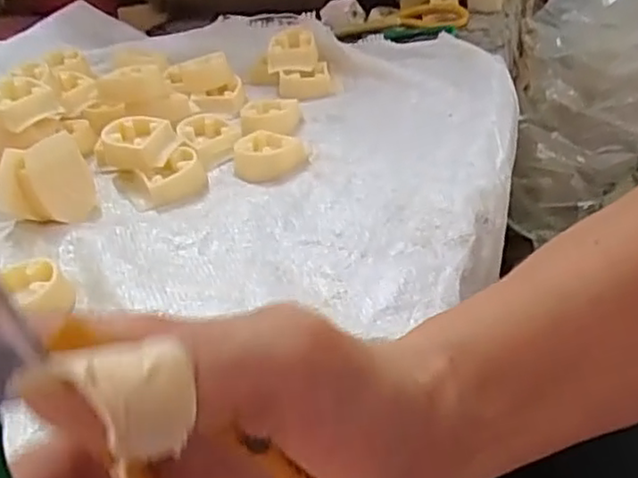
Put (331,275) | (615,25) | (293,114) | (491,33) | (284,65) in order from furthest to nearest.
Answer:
(615,25), (491,33), (284,65), (293,114), (331,275)

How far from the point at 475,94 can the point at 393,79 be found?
0.083 meters

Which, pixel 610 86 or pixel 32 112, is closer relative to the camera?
pixel 32 112

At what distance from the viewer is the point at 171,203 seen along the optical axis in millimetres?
501

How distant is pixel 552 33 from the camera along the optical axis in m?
1.297

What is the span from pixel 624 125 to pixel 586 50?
0.144m

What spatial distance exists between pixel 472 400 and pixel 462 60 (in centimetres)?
53.9

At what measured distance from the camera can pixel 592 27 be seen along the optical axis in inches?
45.64

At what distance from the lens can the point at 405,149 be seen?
53.8 centimetres

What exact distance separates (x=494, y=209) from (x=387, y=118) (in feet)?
0.505

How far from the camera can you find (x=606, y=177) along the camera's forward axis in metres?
1.181

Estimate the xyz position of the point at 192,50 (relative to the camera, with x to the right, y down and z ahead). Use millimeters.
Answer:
(-145, -215, 749)

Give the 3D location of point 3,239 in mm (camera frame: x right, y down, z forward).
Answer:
(-230, 0, 472)

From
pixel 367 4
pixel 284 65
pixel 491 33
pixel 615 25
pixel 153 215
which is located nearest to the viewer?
pixel 153 215

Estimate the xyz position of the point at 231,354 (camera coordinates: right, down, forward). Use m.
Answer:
(-0.018, 0.023, 0.133)

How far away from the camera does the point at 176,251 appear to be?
444 millimetres

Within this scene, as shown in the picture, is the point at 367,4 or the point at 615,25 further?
the point at 615,25

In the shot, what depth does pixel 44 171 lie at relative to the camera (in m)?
0.474

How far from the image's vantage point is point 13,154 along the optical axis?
0.460 meters

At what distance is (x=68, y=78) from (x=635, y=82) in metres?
0.938

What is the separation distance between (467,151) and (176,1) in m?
0.539

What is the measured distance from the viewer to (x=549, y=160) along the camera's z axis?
1155 mm

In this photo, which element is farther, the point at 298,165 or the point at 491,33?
the point at 491,33
